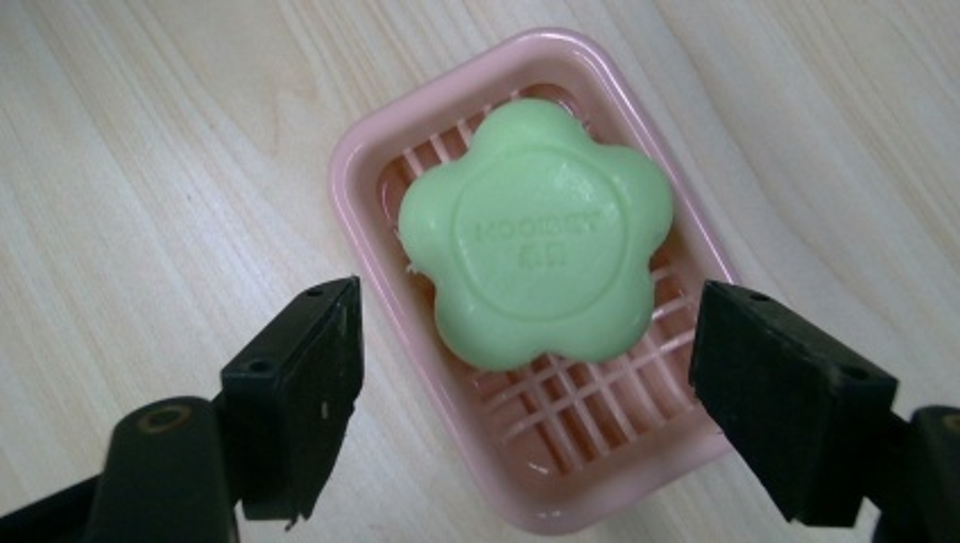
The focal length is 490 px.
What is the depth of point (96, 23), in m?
0.174
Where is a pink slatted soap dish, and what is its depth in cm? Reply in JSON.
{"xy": [372, 148], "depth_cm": 13.2}
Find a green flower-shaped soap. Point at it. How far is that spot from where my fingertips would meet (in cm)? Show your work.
Where the fingertips would meet: pixel (518, 299), depth ≈ 11.2 cm
Green flower-shaped soap: pixel (533, 234), depth ≈ 10.8 cm
Ahead = object depth - fingertip depth = 10.8 - 11.2 = -0.4 cm
Right of the fingertips ≈ 0.3 cm
Down from the fingertips ≈ -1.5 cm
Straight-line distance = sqrt(ahead^2 + right^2 + down^2) = sqrt((-0.4)^2 + 0.3^2 + (-1.5)^2) = 1.6 cm
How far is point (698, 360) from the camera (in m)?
0.095
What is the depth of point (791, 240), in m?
0.155
